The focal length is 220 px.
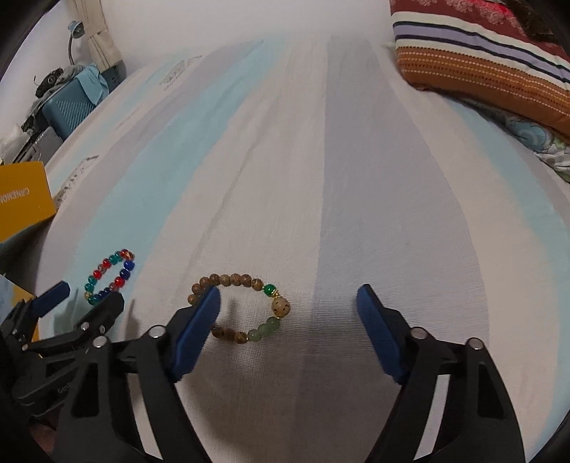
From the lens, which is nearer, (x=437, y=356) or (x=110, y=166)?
(x=437, y=356)

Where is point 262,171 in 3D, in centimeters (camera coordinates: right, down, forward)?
(-3.0, -6.4, 22.3)

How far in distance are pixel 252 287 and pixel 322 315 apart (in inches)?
2.04

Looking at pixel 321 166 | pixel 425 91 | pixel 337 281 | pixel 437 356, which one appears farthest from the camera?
pixel 425 91

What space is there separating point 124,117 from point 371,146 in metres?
0.655

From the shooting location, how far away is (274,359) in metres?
0.120

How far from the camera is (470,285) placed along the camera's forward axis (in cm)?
13.2

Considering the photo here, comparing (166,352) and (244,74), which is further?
(244,74)

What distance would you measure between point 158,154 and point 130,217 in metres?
0.122

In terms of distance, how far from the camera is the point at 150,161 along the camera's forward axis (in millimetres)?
264

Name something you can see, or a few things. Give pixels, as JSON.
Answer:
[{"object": "blue case", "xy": [68, 110]}]

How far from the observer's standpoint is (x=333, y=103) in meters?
0.317

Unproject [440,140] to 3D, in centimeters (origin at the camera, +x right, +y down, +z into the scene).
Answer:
(22.4, -13.8, 25.2)

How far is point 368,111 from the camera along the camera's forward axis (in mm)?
298

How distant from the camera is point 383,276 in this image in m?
0.147

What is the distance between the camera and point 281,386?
0.110 metres

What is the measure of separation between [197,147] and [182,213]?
4.72 inches

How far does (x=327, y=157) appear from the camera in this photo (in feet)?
0.754
